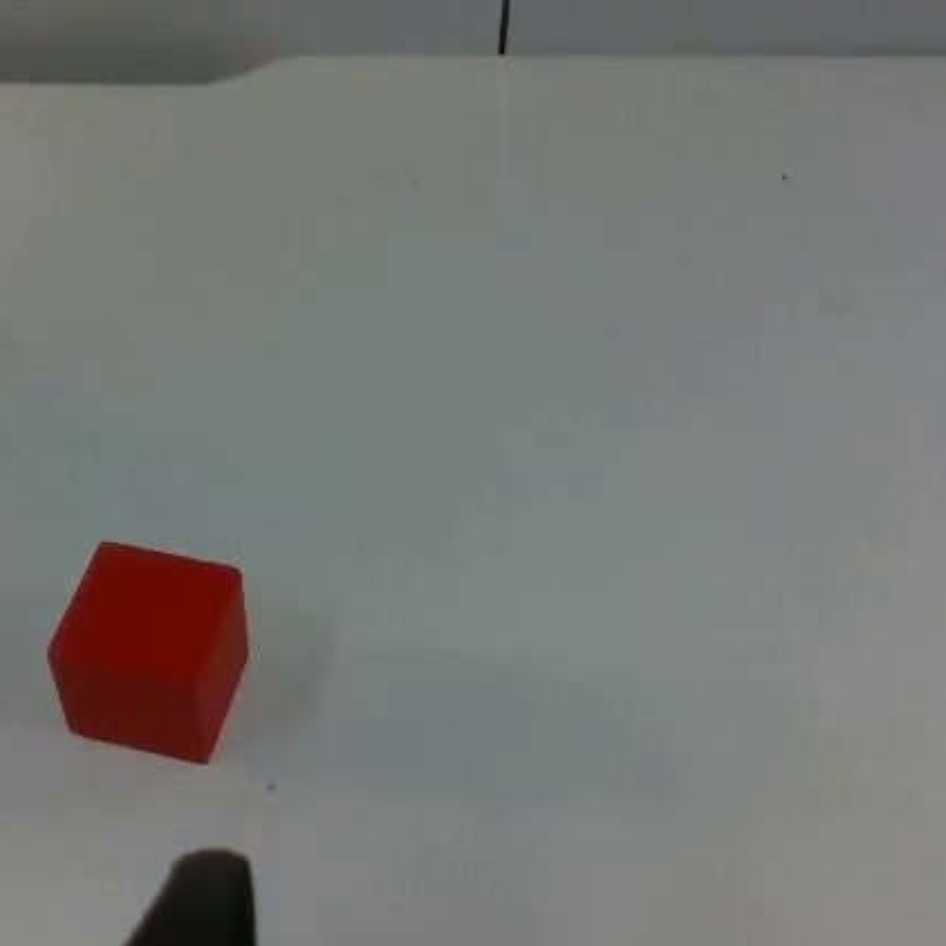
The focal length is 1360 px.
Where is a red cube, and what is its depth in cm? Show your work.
Position in the image: (149, 644)
Edges: (125, 745), (171, 553)
Span in pixels = sqrt((171 - 125)^2 + (745 - 553)^2) = 197 px
Physical span ≈ 6.6 cm
Depth = focal length * physical span / span in pixels = 1360 * 6.6 / 197 = 45.6 cm
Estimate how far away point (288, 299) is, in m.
0.61
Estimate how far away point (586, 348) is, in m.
0.58
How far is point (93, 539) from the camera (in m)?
0.52
